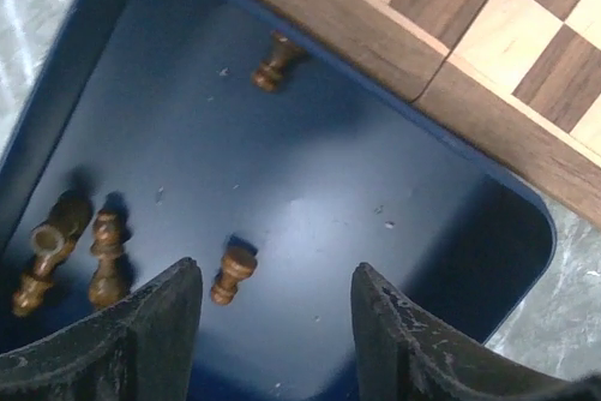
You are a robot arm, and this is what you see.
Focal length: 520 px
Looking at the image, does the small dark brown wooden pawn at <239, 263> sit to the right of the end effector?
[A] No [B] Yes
[A]
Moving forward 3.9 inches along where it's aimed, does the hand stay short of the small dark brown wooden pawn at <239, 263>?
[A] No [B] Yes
[A]
